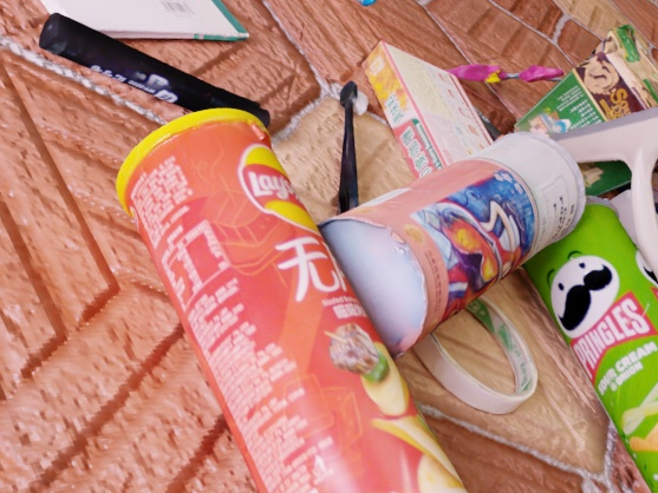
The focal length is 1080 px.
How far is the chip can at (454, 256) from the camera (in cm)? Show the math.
Opposite edges: (355, 292), (578, 166)
Real size across the line of sight ~ 13.2 cm
Size in the image = sqrt((578 - 355)**2 + (292 - 166)**2) = 256 px
Distance = focal length * real size / size in the image = 1080 * 13.2 / 256 = 55.7 cm
